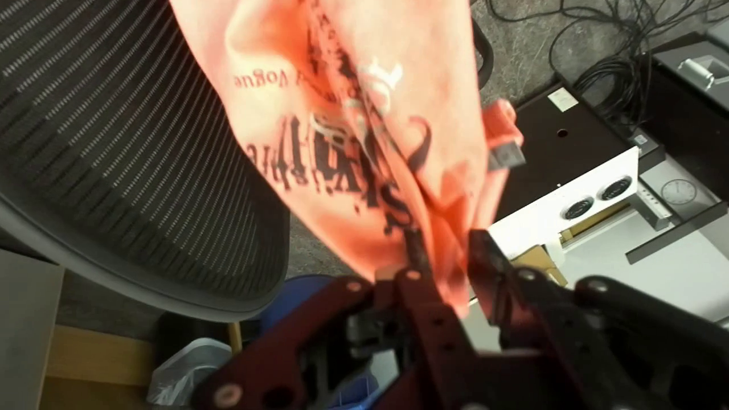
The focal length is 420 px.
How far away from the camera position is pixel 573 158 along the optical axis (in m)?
1.595

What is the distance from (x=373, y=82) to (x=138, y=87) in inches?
9.88

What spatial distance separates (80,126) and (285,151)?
18.8 cm

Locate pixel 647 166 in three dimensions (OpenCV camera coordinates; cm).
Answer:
(124.2, -17.2, 184.3)

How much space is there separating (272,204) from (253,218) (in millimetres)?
50

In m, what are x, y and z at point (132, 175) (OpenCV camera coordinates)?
(-0.178, -0.023, 0.319)

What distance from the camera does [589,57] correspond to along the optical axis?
174.9 centimetres

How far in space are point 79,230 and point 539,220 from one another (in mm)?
1658

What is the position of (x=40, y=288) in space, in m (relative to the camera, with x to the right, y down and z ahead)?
(-1.119, 0.285, 1.436)

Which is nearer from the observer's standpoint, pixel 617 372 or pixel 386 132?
pixel 617 372

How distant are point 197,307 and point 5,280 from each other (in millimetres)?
1416

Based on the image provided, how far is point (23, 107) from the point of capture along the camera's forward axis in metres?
0.238

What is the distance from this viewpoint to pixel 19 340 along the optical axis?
4.332 ft

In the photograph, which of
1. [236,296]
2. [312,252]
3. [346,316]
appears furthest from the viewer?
[312,252]

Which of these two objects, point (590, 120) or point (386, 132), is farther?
point (590, 120)

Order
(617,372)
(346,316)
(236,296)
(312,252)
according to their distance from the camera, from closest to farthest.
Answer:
1. (617,372)
2. (346,316)
3. (236,296)
4. (312,252)

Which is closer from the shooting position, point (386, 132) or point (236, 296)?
point (386, 132)

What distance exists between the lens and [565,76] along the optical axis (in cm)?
178.9

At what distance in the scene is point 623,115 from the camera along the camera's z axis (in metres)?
1.987

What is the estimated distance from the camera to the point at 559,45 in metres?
1.649

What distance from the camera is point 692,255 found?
1774 mm

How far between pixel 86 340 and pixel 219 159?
6.248 feet

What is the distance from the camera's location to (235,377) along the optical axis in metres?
0.087
